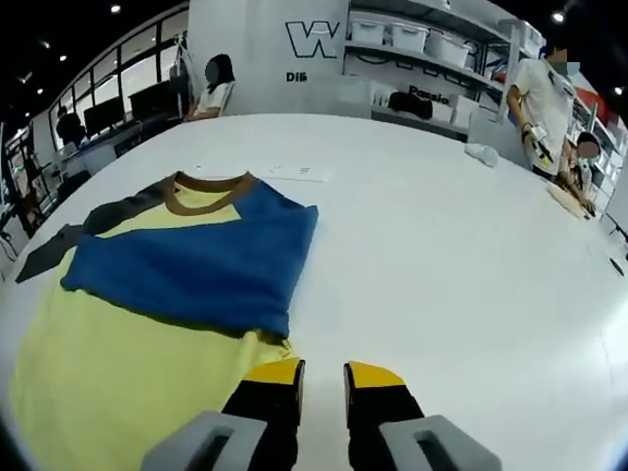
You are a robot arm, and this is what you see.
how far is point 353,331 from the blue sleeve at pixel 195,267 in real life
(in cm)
14.2 centimetres
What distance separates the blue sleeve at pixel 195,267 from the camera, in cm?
18.2 centimetres
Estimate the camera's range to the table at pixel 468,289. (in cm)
18.1 centimetres
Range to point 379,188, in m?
0.325 metres
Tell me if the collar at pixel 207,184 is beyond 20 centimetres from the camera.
yes
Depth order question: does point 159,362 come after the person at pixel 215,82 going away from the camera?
no
